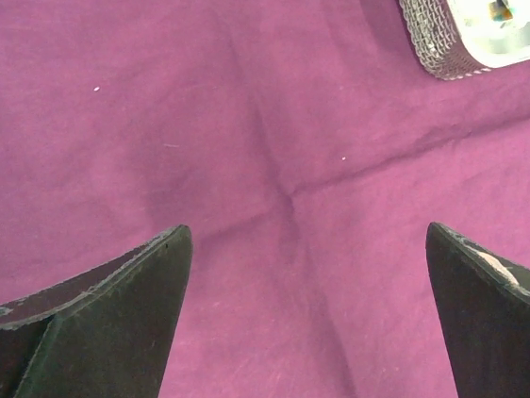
Relative to the hand, does the cloth @ 148,93 fall on the left or right?
(a) left (b) right
(a) left

How far ahead of the fingertips, along the gripper's axis, is the cloth @ 148,93?
(a) 14.5 cm (b) 9.2 cm
(a) 14.5 cm

